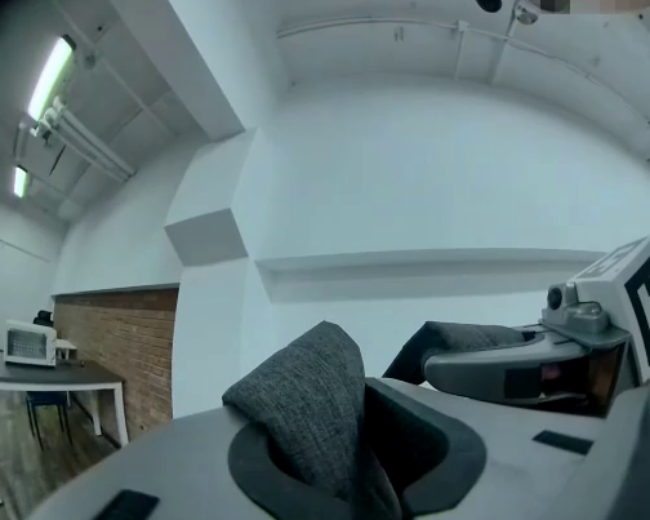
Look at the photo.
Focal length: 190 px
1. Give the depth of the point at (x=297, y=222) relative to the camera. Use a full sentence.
By my estimate, the point at (x=297, y=222) is 84.6 cm from the camera.
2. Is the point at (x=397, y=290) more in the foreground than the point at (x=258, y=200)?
Yes.
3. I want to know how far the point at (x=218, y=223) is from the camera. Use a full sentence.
From where the picture was taken, the point at (x=218, y=223) is about 75.8 cm away.
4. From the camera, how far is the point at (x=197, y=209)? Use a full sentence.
Seen from the camera, the point at (x=197, y=209) lies at a depth of 77.6 cm.
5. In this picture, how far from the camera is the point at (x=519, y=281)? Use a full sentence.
The scene depth at the point at (x=519, y=281) is 62.2 cm.
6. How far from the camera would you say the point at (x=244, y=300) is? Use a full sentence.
The z-distance from the camera to the point at (x=244, y=300) is 74.1 cm.
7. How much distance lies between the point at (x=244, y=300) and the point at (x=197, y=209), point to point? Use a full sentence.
The actual distance between the point at (x=244, y=300) and the point at (x=197, y=209) is close to 43.5 cm.
